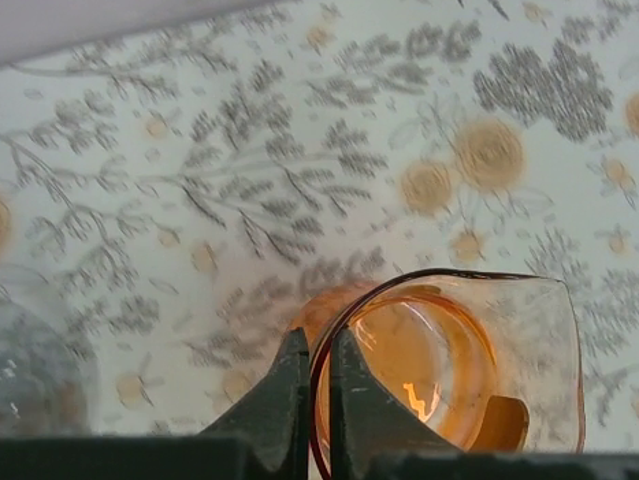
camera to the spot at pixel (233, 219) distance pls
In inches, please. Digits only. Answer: 10.4
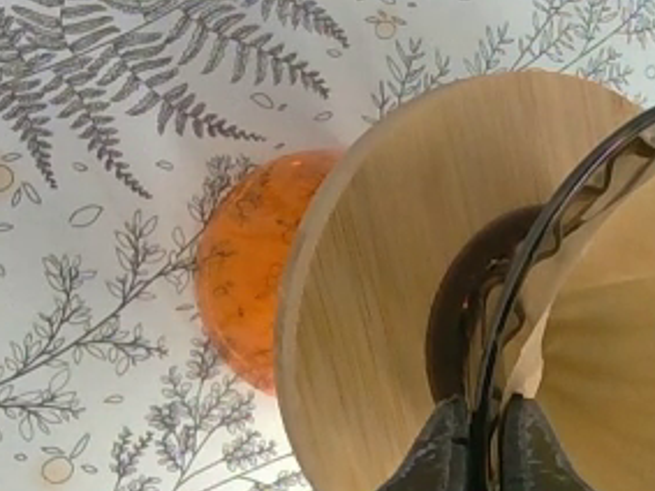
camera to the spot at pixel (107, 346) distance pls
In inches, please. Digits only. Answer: 12.3
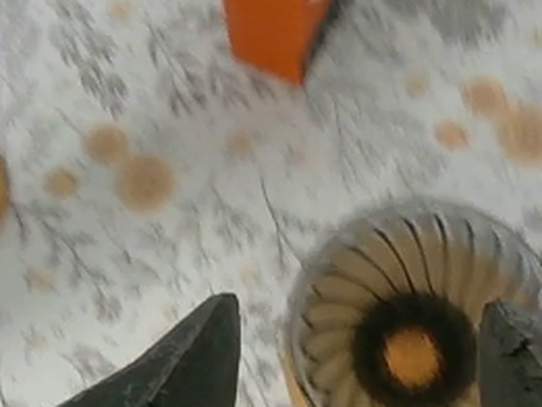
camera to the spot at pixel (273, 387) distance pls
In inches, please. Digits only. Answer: 19.8
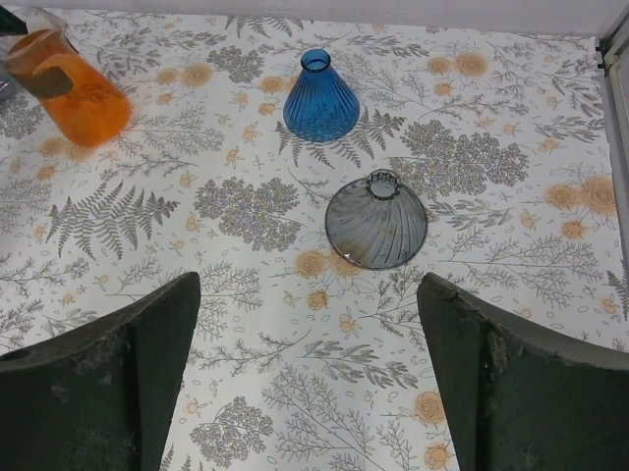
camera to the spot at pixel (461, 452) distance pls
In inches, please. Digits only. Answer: 4.3
